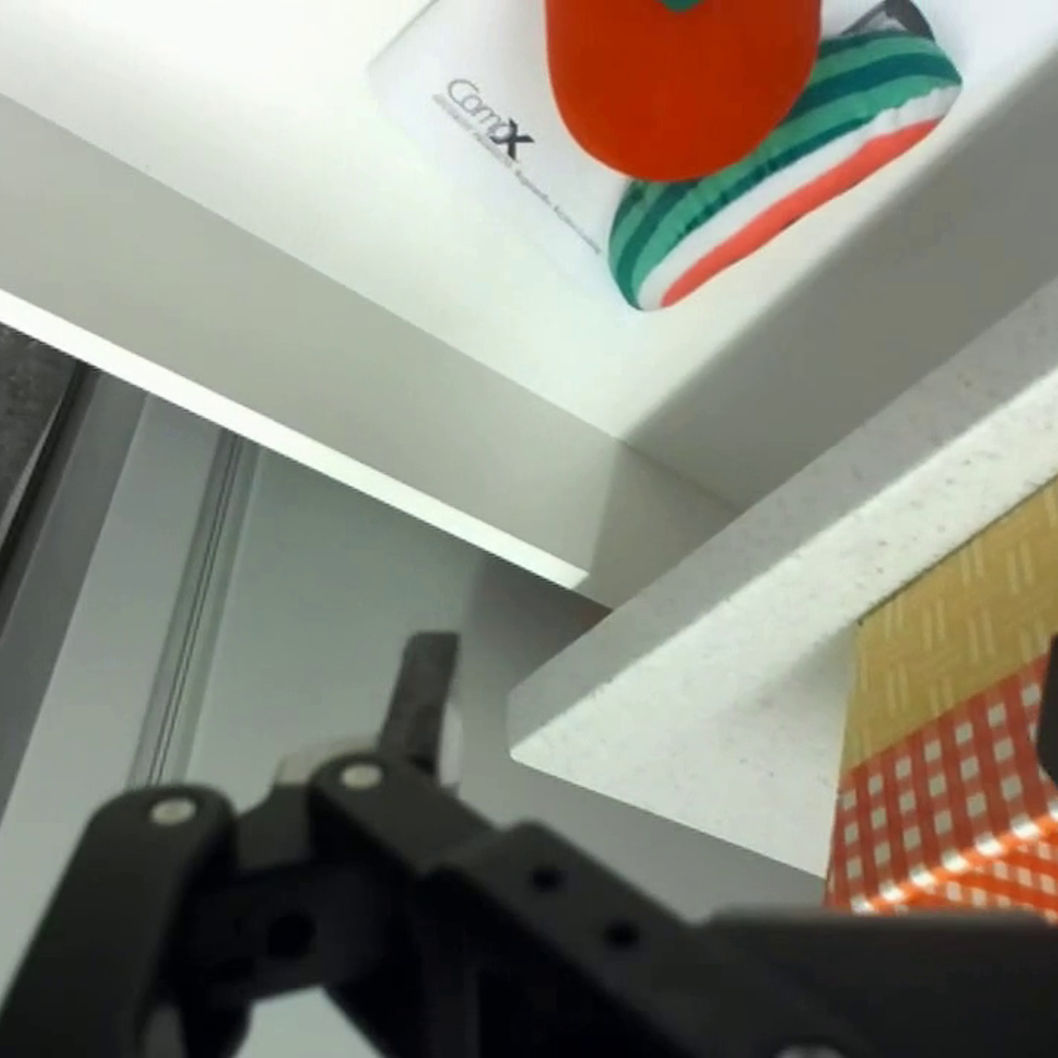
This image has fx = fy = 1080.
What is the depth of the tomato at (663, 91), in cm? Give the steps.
Actual size ~ 7.5 cm
Opposite edges: (553, 91), (801, 91)
Size in the image = 801 - 553 = 248 px
Depth = focal length * actual size / size in the image = 1080 * 7.5 / 248 = 32.7 cm
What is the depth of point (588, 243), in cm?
44.1
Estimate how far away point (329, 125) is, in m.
0.40
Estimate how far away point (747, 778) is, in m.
0.43
